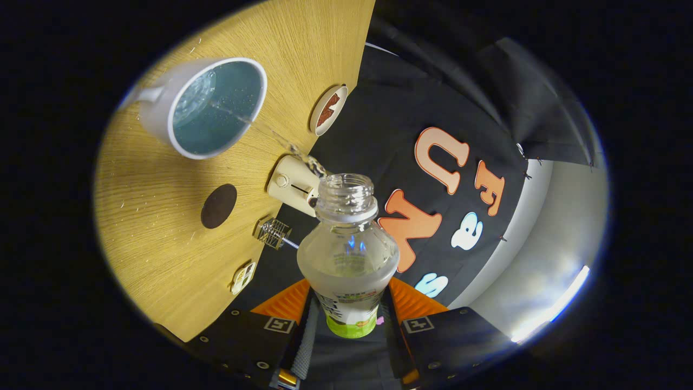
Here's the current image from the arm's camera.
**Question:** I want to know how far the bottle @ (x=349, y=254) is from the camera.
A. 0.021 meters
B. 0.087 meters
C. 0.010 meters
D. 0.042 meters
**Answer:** B

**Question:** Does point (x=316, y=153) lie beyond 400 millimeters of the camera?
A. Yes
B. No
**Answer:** A

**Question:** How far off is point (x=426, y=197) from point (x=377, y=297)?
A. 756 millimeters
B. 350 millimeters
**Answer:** A

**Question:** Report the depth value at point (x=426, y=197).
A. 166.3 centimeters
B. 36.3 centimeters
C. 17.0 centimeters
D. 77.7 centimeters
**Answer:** D

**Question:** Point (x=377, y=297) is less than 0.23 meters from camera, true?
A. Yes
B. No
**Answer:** A

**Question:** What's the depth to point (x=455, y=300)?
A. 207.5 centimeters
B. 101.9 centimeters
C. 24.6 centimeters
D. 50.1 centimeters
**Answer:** B

